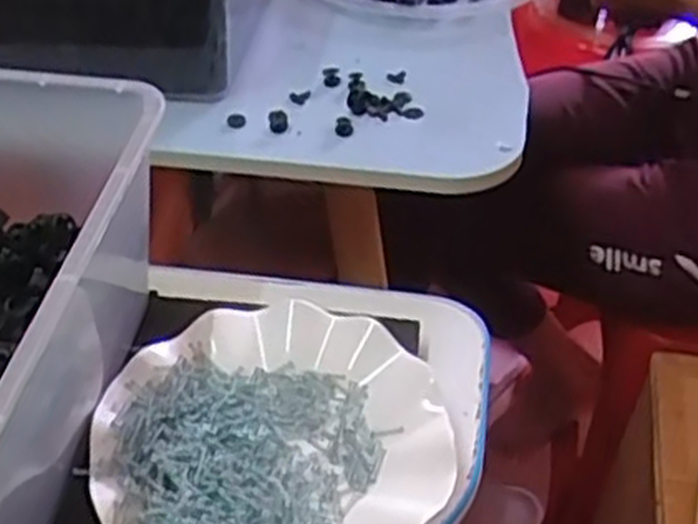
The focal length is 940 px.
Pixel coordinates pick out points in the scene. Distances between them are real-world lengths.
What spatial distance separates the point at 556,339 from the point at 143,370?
0.710m

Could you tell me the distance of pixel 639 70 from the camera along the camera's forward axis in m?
0.934

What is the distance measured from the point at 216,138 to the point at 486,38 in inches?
10.05

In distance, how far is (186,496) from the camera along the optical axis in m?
0.460

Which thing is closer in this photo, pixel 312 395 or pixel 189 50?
pixel 312 395

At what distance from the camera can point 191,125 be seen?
0.644m

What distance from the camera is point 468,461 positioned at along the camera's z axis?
530 mm

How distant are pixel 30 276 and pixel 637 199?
536 mm

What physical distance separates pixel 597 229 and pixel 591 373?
0.373m

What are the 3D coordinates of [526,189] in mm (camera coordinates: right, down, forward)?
(162, -66, 855)

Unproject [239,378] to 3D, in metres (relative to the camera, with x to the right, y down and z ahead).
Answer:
(-0.062, 0.066, 0.529)

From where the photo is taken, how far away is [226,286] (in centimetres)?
62.6

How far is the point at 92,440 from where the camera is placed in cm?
49.0

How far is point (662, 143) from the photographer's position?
2.919 feet

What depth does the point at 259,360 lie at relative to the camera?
1.773 ft

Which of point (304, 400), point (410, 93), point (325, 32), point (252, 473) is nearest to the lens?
point (252, 473)

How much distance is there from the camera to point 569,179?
875mm

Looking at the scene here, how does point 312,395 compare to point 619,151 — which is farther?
point 619,151

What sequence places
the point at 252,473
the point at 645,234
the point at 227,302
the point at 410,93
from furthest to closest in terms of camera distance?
the point at 645,234 → the point at 410,93 → the point at 227,302 → the point at 252,473

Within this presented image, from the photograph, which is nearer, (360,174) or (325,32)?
(360,174)

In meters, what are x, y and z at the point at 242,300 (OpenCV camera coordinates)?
(-0.068, 0.025, 0.601)

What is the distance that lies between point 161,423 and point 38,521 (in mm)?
76

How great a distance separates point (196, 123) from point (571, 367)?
673mm
